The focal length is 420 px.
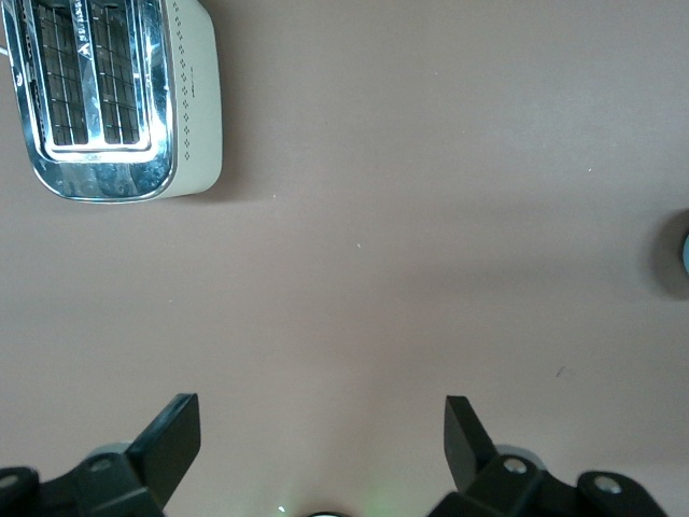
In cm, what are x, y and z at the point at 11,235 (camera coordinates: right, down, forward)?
(-48.6, -4.0, 59.7)

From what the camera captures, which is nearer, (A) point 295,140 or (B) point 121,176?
(B) point 121,176

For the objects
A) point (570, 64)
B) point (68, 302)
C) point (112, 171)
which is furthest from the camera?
point (68, 302)

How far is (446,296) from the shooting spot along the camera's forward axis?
1.982 ft

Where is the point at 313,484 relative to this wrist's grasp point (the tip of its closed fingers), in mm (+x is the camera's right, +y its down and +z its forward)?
(-44, 292, 501)

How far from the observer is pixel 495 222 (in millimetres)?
584

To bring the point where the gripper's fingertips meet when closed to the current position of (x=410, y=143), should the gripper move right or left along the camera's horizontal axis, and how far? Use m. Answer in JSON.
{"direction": "right", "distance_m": 0.096}

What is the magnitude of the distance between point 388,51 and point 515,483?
55.7 cm

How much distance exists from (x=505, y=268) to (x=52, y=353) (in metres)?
0.690

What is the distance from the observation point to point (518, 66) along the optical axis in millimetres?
546

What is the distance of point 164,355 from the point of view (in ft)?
2.061

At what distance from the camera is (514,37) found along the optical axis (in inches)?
21.27

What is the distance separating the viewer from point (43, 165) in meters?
0.429

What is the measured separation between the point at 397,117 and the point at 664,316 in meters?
0.484

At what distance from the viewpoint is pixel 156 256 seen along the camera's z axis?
60.1 cm

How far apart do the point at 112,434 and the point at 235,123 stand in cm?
51.8

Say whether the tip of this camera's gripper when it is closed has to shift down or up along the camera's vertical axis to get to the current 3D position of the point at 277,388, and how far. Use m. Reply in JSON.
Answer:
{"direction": "down", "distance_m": 0.128}

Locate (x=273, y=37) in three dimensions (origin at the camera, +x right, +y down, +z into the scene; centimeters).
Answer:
(-9.7, -29.7, 54.5)

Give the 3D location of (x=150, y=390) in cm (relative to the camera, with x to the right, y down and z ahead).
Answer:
(-30.5, 19.6, 63.9)

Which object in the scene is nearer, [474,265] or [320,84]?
[320,84]

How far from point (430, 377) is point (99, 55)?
576 mm

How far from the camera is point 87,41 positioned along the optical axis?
40.7 centimetres

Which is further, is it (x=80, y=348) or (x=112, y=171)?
(x=80, y=348)

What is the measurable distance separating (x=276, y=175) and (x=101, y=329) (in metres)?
0.352

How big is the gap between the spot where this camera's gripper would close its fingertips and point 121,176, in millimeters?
378

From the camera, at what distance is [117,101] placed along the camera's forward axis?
1.464 feet

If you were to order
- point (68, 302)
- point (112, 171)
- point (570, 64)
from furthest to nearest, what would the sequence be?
point (68, 302)
point (570, 64)
point (112, 171)
